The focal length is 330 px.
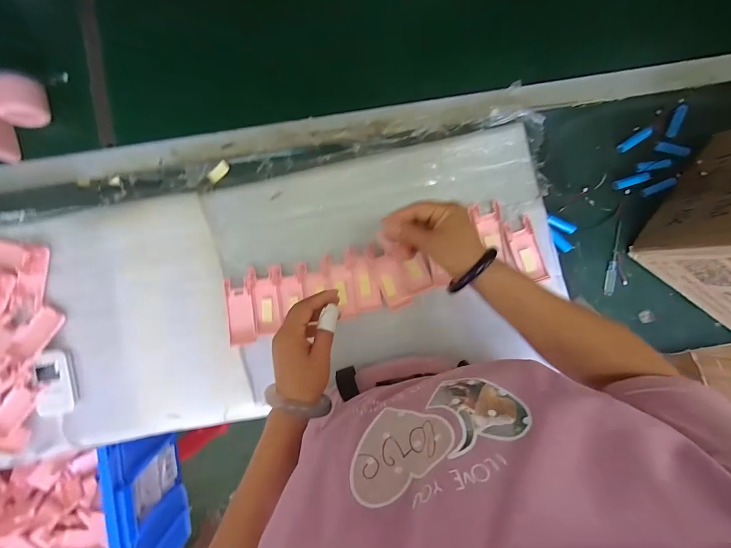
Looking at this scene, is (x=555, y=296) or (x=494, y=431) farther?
(x=555, y=296)

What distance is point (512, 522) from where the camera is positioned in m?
0.18

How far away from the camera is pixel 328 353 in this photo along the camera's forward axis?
0.36 meters

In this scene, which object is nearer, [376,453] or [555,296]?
[376,453]

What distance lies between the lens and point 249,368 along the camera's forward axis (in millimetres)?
511

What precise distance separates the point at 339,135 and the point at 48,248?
18.68 inches

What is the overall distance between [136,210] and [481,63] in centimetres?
95.7

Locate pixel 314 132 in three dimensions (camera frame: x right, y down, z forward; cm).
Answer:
(-7.6, -21.2, 49.7)

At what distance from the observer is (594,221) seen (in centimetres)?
52.3

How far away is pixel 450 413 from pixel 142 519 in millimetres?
766

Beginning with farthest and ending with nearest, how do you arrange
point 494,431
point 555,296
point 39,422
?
point 39,422, point 555,296, point 494,431

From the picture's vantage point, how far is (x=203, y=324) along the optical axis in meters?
0.53

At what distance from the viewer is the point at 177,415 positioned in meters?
0.52

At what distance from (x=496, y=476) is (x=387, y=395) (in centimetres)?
11.6

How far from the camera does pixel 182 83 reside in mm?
599

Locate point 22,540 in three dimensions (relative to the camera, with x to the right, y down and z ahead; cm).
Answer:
(-59.3, 46.0, 57.4)

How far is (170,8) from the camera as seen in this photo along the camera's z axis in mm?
809

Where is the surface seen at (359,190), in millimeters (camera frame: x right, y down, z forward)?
(-9, -127, 508)

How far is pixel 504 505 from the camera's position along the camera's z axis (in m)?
0.19

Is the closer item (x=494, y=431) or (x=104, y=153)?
(x=494, y=431)

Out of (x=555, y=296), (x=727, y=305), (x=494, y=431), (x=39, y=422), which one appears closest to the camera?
(x=494, y=431)

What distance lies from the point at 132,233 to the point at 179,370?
0.23m

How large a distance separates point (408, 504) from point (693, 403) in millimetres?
232
